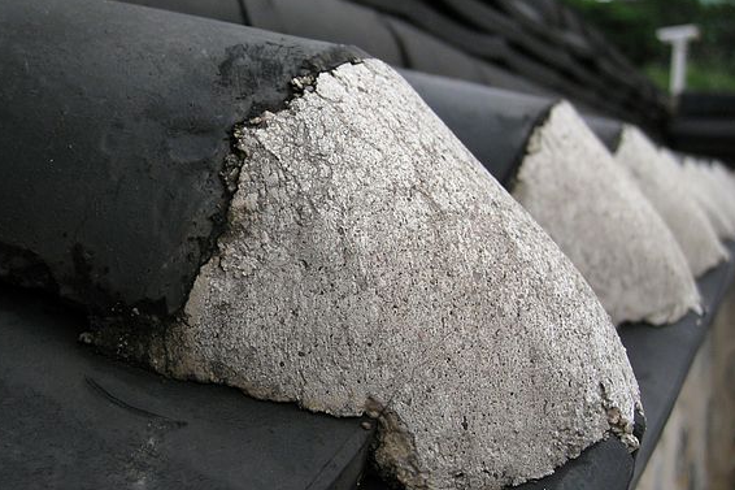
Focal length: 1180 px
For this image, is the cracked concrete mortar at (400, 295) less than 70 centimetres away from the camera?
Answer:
yes
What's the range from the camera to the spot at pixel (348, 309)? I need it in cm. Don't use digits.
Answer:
forty centimetres
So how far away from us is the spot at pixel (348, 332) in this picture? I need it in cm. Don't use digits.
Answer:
forty centimetres
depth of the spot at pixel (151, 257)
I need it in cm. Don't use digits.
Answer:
forty centimetres
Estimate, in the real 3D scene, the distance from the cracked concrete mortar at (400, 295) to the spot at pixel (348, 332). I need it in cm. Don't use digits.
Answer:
two centimetres
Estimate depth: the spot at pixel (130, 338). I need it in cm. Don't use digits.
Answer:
forty centimetres
